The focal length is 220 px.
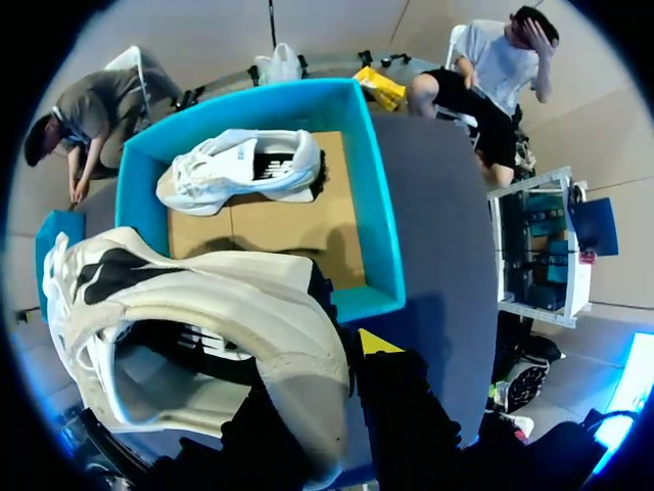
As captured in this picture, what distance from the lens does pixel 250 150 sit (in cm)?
23.3

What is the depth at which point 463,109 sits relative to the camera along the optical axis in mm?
736

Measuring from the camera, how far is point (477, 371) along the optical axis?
399 mm

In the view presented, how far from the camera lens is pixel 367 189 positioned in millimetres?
268

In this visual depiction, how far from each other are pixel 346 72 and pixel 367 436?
1.911m

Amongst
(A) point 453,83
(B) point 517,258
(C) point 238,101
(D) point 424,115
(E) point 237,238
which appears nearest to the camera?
(C) point 238,101

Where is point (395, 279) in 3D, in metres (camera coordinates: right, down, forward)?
(0.059, 0.031, 0.227)

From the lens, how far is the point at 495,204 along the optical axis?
44.41 inches

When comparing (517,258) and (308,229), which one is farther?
(517,258)

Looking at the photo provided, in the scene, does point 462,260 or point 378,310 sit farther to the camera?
point 462,260

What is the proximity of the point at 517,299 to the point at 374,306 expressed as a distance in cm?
134.2

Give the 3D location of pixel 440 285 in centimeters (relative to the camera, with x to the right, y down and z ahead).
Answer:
(19.2, 6.6, 38.2)

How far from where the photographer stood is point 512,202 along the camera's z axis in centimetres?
99.1

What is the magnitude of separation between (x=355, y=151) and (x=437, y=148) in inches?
8.84

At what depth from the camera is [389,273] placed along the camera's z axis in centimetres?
24.2

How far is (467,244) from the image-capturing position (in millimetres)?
392

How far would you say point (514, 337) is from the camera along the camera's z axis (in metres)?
1.083

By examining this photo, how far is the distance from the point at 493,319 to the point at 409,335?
0.236 m

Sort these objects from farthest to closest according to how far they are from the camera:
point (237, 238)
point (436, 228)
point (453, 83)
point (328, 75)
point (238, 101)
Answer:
1. point (328, 75)
2. point (453, 83)
3. point (436, 228)
4. point (237, 238)
5. point (238, 101)

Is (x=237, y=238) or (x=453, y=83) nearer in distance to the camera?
(x=237, y=238)

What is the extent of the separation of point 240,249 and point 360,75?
125.7 centimetres

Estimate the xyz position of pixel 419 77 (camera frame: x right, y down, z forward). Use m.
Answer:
(0.312, -0.697, 0.610)

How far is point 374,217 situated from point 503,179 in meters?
0.978
